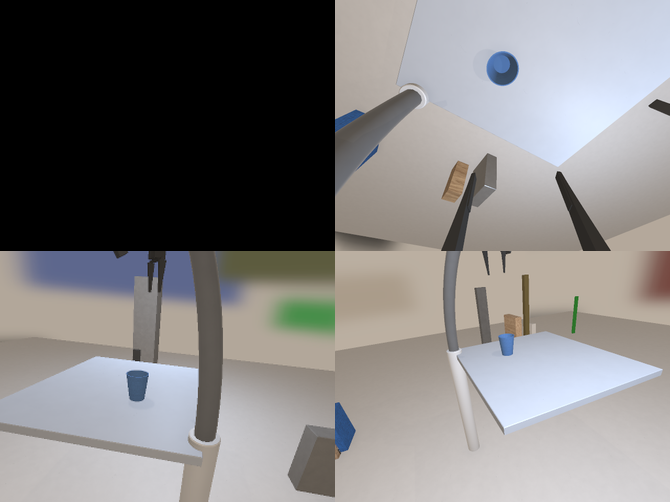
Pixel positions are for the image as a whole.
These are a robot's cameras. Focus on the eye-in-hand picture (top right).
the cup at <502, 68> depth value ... 17.3 inches.
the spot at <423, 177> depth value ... 75.3 inches.
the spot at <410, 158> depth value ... 67.5 inches.
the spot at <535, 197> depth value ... 89.1 inches.
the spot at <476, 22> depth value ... 14.9 inches.
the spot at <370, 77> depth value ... 46.7 inches.
